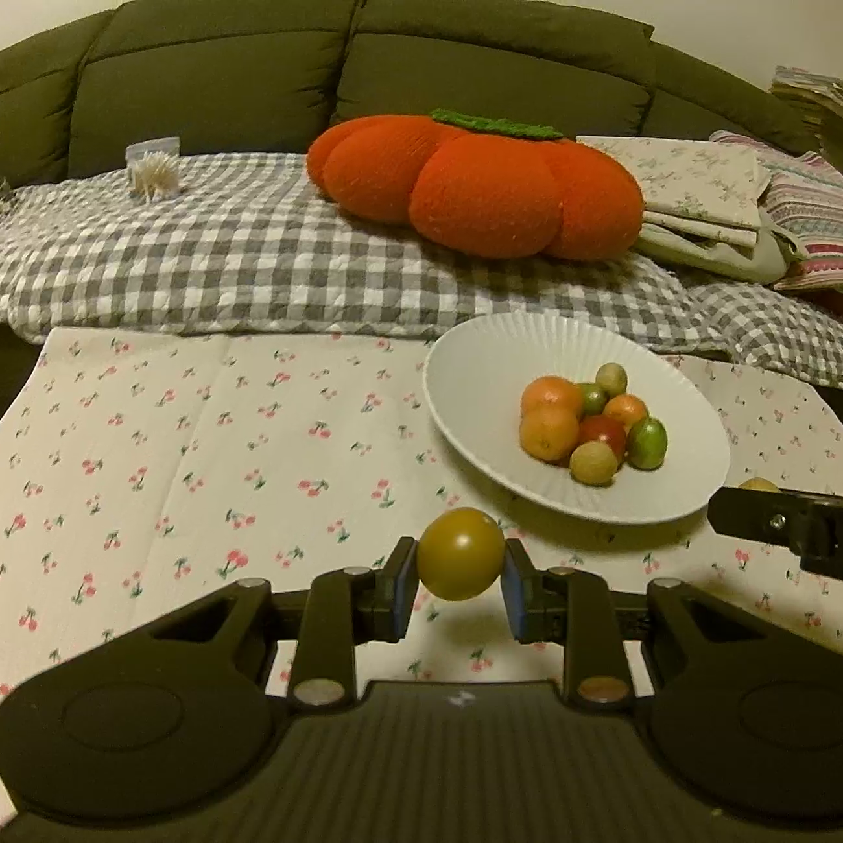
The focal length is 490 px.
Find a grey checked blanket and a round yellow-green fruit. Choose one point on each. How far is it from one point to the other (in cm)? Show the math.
Grey checked blanket: at (240, 247), depth ≈ 36.5 cm
Round yellow-green fruit: at (461, 555), depth ≈ 13.9 cm
Difference in the image plane ≈ 27.4 cm
Depth difference = 36.5 − 13.9 = 22.6 cm
Distance = √(difference in the image plane² + depth difference²) = √(27.4² + 22.6²) = 35.5 cm
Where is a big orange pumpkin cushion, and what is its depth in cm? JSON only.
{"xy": [480, 182], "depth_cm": 35.4}
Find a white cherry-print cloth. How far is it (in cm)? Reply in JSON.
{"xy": [176, 454], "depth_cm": 26.4}
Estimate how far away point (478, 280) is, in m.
0.410
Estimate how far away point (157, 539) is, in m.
0.219
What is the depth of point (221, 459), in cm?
26.9
